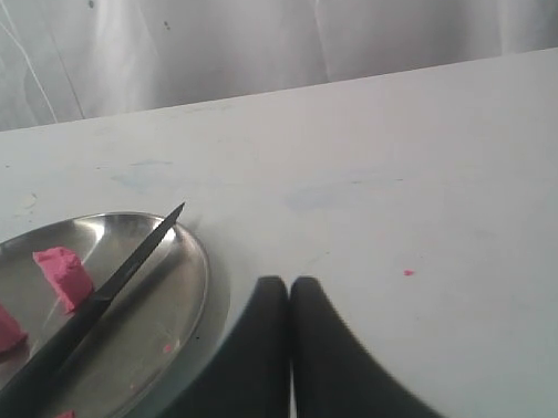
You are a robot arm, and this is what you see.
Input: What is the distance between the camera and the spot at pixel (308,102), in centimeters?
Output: 73.1cm
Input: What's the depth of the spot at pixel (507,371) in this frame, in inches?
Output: 12.9in
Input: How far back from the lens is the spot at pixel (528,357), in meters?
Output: 0.332m
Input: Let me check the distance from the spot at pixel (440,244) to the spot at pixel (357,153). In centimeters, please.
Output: 18.0cm
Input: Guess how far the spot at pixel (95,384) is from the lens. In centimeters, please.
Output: 37.2cm
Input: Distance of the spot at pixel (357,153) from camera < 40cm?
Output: no
